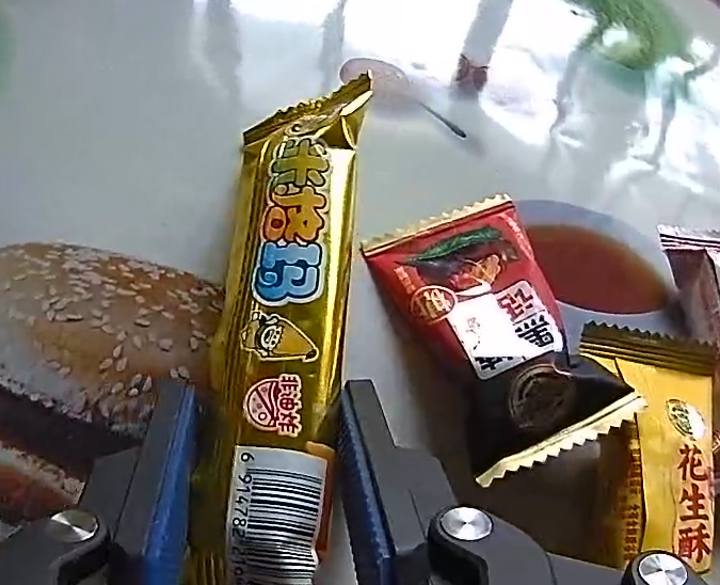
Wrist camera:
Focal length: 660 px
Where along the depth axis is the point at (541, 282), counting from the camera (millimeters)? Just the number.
140
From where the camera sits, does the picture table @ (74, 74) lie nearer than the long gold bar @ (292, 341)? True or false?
false
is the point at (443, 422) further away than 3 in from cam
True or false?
true
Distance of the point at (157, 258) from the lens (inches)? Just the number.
5.7
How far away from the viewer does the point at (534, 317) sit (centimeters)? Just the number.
13.4
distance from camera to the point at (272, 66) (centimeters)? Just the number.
18.2
